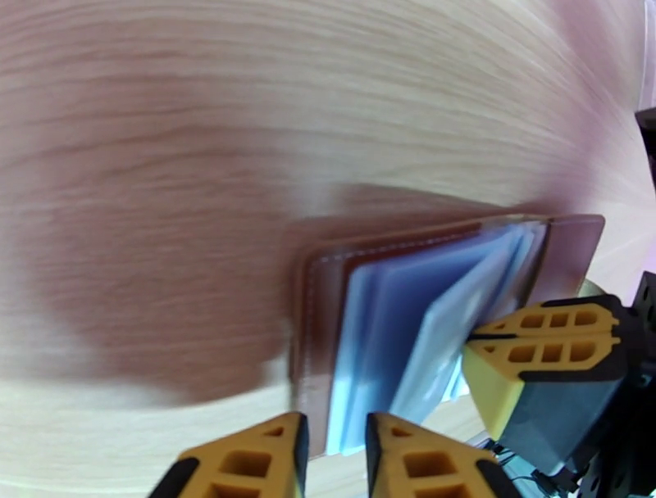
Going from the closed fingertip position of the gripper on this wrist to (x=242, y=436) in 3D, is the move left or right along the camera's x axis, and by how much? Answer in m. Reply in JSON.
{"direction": "left", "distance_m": 0.024}

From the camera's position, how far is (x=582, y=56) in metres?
0.087

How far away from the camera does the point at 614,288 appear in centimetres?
29.9

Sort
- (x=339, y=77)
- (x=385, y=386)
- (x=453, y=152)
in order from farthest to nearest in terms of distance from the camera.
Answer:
1. (x=385, y=386)
2. (x=453, y=152)
3. (x=339, y=77)

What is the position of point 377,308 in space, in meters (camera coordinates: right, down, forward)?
(0.013, 0.014, 0.091)

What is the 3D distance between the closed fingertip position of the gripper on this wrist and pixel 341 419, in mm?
29

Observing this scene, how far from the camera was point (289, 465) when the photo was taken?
0.206ft

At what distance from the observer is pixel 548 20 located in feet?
0.237

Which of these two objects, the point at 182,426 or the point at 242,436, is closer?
the point at 242,436

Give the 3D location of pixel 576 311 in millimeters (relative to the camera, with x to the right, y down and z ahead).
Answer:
(97, 22, 107)

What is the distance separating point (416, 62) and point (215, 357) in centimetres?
8.7

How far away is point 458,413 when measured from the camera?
19.9 cm

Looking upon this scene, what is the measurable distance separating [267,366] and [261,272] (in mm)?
33

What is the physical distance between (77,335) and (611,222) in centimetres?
28.9

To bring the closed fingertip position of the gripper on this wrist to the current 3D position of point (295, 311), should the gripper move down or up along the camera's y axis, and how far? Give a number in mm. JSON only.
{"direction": "up", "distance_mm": 34}

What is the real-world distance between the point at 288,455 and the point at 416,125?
3.17 inches

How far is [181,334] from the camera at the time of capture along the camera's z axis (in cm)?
7.6

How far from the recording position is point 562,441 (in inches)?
3.35

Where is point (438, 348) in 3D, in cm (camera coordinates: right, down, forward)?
(3.6, 3.1, 10.9)

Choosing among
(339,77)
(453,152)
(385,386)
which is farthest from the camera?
(385,386)

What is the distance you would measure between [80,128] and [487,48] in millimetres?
95

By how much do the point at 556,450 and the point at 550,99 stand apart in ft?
0.412

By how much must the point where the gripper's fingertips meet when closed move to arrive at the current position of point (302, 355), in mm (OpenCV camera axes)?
(-11, -20, 6)

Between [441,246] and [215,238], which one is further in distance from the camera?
[441,246]

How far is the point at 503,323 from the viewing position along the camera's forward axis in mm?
124

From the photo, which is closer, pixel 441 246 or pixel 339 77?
pixel 339 77

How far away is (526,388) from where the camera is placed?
90 mm
